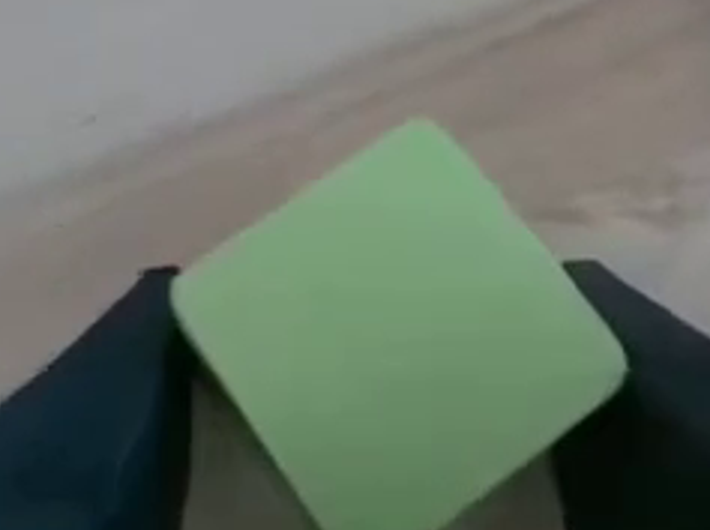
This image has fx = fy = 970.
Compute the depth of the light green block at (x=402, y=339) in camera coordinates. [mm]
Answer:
78 mm
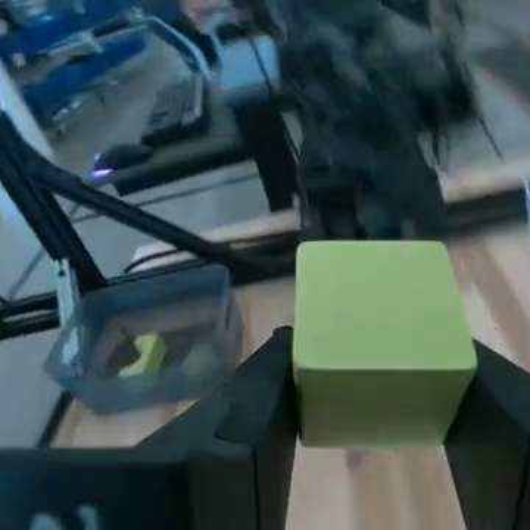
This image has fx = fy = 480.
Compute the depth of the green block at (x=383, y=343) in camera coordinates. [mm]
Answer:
81 mm
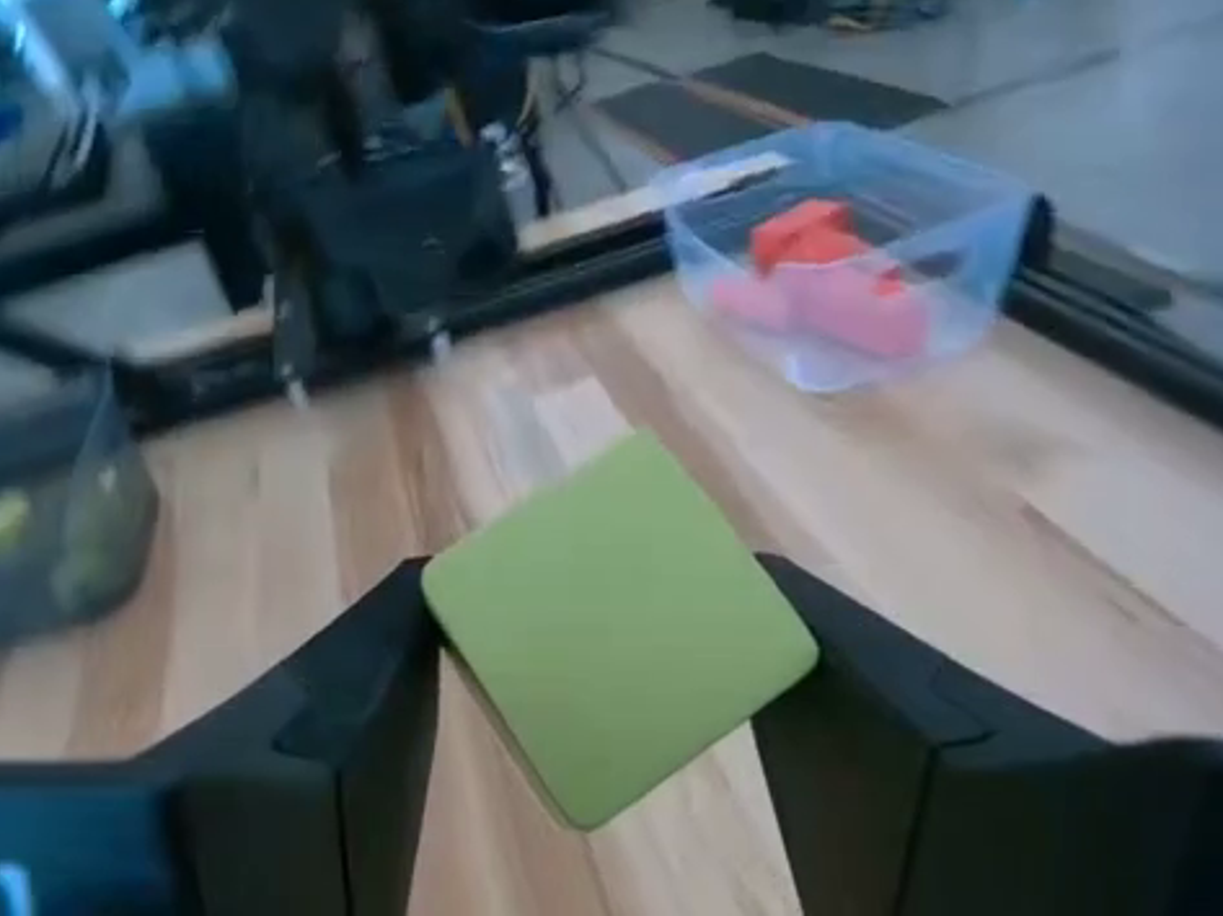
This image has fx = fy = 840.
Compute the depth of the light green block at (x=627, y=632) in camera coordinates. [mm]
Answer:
81 mm
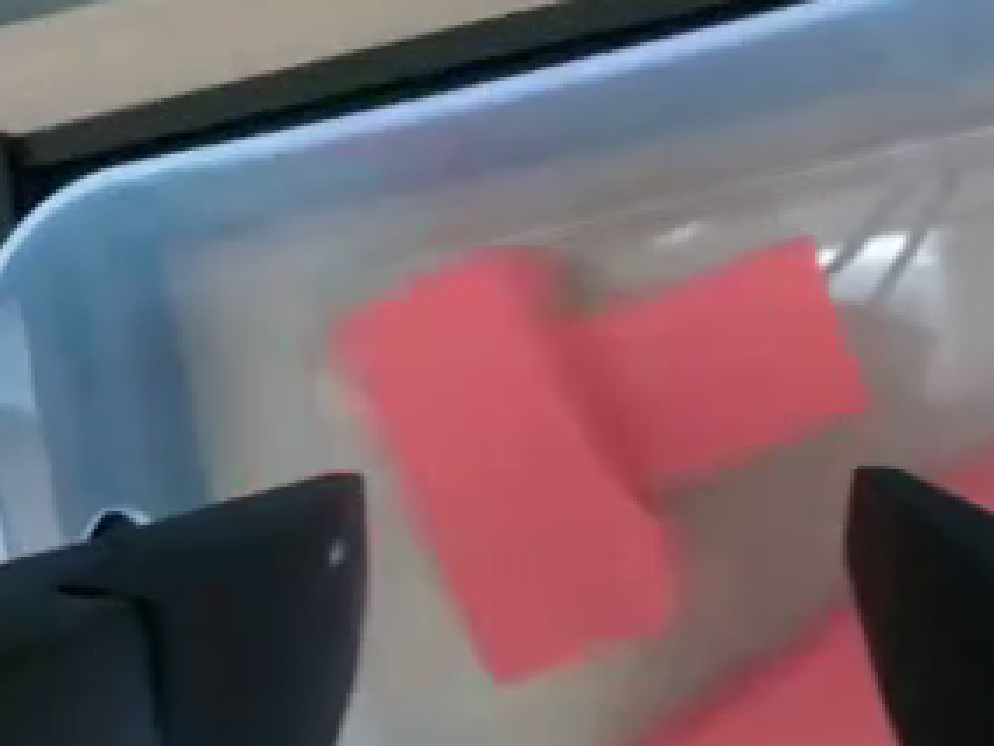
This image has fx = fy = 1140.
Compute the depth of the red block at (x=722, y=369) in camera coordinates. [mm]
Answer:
182 mm
